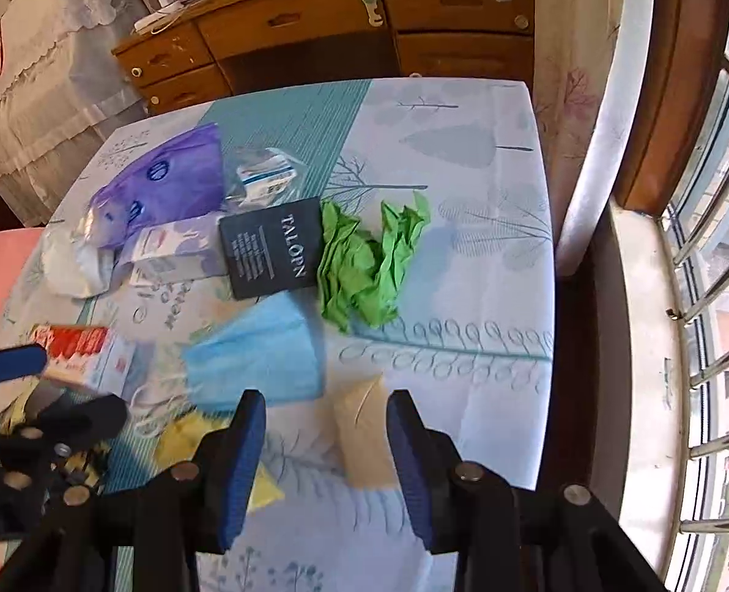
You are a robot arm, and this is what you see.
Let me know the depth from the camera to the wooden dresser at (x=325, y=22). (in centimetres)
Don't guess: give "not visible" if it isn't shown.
approx. 69.3 centimetres
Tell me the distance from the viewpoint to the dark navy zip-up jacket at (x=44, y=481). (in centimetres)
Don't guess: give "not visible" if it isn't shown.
not visible
